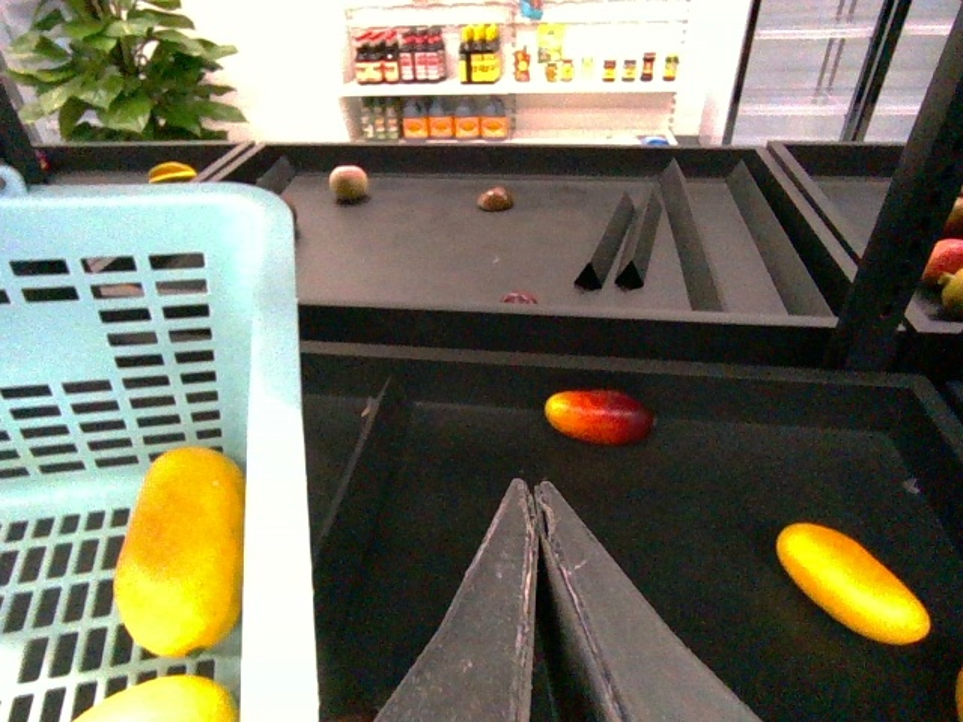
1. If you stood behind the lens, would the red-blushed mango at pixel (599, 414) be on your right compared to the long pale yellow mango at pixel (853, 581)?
no
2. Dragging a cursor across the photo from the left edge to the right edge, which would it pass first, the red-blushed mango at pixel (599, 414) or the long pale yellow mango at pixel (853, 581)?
the red-blushed mango
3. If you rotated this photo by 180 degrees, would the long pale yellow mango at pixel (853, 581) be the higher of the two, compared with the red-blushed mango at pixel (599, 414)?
yes
